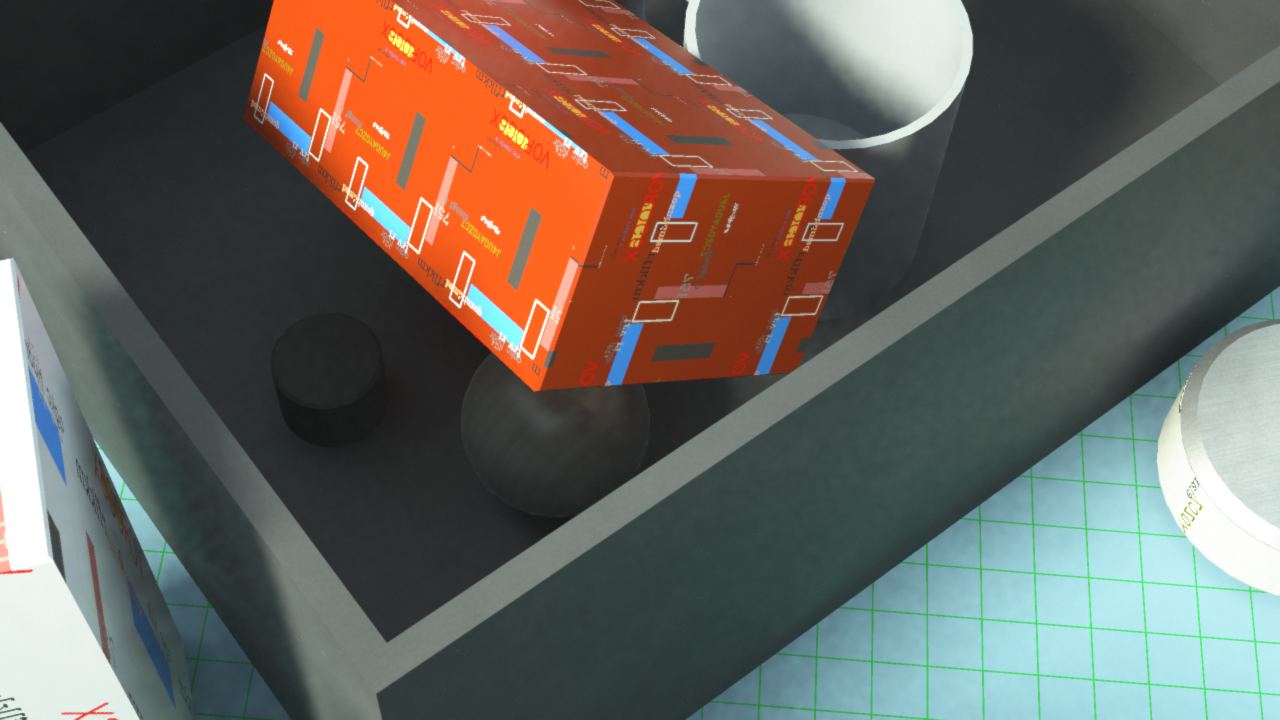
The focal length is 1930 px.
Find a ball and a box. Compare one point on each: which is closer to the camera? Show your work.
Ball: at (552, 440), depth ≈ 55.3 cm
Box: at (564, 182), depth ≈ 46.6 cm
Compare the depths: 46.6 < 55.3
Closer: box
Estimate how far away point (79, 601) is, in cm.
38.4
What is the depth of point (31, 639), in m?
0.388
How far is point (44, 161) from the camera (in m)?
0.656
